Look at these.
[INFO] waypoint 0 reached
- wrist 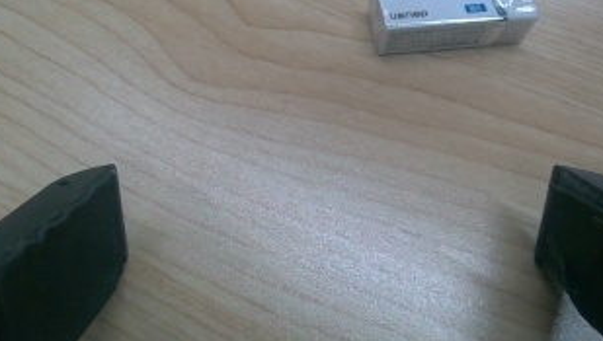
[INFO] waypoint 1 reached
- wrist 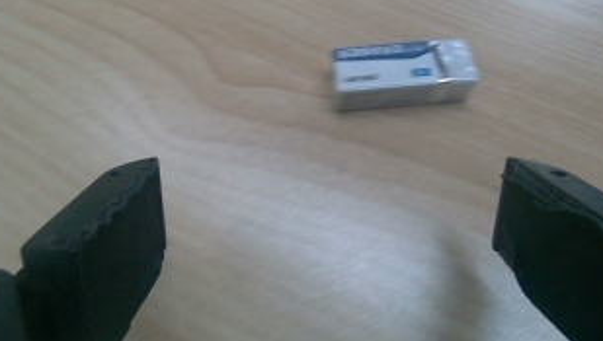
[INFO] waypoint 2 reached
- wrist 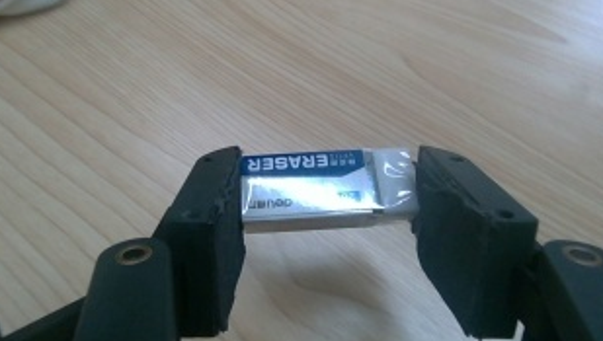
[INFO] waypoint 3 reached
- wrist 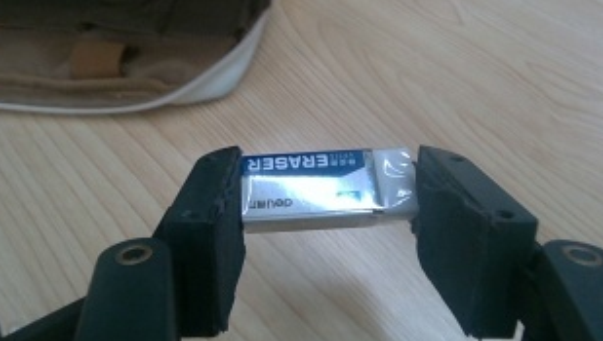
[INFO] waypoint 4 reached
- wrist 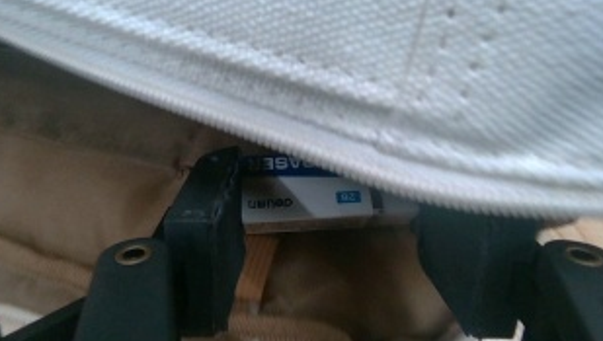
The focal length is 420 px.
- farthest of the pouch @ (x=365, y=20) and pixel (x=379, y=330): pixel (x=379, y=330)
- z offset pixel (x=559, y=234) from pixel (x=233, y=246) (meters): 0.032
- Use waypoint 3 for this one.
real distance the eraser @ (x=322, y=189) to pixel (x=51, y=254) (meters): 0.132
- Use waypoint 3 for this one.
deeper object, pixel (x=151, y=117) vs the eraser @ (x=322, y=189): pixel (x=151, y=117)
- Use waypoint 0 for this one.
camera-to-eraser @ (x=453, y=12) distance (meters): 0.114
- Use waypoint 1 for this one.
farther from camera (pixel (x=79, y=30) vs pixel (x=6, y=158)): pixel (x=79, y=30)
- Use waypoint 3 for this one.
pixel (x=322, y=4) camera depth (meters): 0.231
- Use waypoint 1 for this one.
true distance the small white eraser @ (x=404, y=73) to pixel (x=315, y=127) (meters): 0.032
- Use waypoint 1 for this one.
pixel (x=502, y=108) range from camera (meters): 0.135
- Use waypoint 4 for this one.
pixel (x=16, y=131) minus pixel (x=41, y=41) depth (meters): 0.060
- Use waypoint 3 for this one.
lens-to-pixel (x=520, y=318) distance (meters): 0.075
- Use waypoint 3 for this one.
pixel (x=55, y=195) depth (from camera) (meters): 0.180
